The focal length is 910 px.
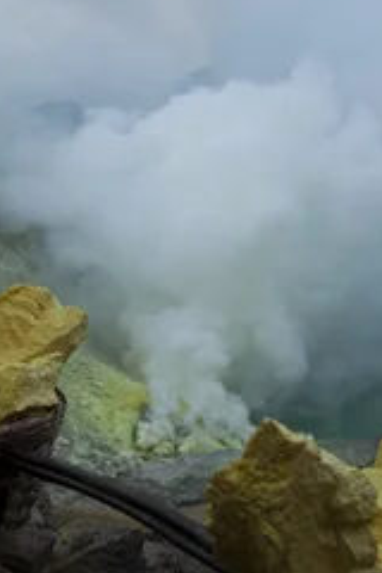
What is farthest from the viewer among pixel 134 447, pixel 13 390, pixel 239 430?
pixel 239 430

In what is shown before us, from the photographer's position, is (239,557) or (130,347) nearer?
(239,557)

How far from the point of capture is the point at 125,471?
1120cm

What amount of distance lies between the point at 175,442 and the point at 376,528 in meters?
11.3

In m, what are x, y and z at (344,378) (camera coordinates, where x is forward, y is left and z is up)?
(18.71, -3.02, -1.75)

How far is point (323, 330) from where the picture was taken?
786 inches

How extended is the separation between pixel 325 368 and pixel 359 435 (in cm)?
356

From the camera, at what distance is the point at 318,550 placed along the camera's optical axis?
1.99 metres

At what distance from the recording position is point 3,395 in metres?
2.58

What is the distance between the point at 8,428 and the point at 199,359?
14.8 meters

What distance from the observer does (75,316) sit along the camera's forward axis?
9.63ft

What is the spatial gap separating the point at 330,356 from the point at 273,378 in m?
1.59

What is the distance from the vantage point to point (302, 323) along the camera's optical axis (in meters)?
20.0

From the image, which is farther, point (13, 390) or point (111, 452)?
point (111, 452)

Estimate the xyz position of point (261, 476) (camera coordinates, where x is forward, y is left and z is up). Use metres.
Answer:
(2.04, -0.15, -0.40)

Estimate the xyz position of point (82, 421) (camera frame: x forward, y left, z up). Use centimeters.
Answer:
(1249, 145, -175)

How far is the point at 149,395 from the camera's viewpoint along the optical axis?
14890 millimetres

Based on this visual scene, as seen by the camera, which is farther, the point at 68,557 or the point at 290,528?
the point at 68,557

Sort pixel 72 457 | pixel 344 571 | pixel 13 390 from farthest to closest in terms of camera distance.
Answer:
pixel 72 457
pixel 13 390
pixel 344 571

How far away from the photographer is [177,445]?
13550mm

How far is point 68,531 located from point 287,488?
1185 mm

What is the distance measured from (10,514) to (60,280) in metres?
15.4

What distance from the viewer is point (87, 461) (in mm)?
11148
